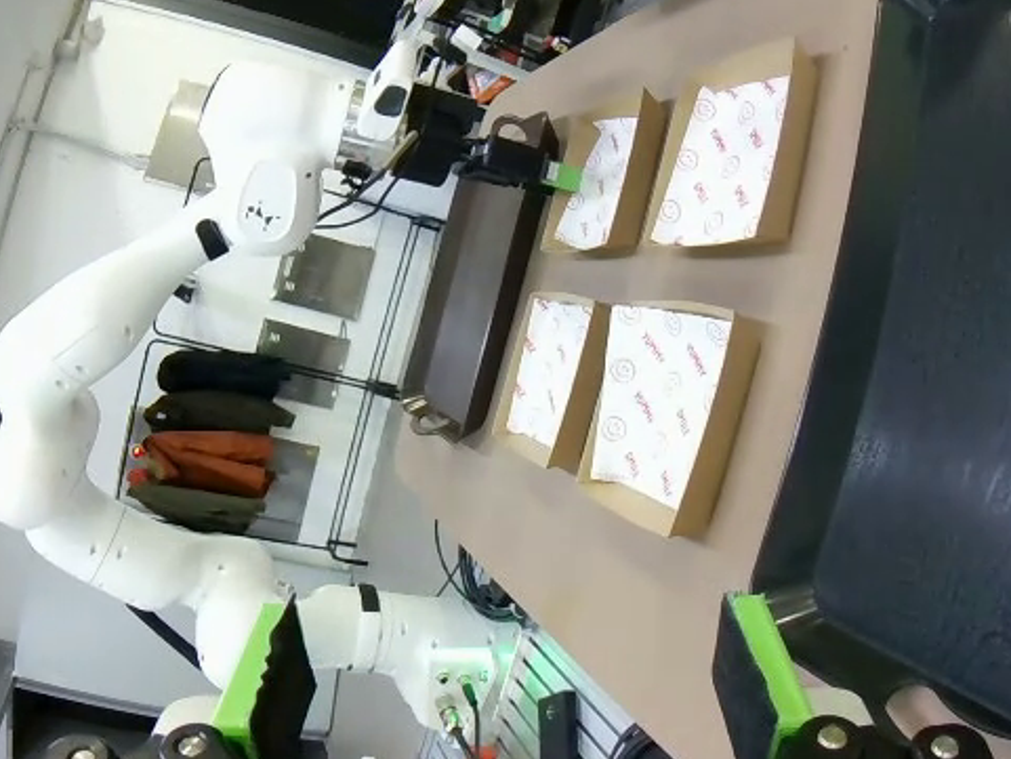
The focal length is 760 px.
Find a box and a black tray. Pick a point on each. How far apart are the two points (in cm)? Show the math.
Box: pixel (640, 385), depth ≈ 54.2 cm
Black tray: pixel (965, 541), depth ≈ 28.8 cm
Gap across the image ≈ 12.6 cm
Depth gap = 54.2 - 28.8 = 25.4 cm
Distance = √(gap across the image² + depth gap²) = √(12.6² + 25.4²) = 28.4 cm
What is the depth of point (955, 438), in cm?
30.4
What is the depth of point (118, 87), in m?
3.550
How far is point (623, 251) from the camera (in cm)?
64.2
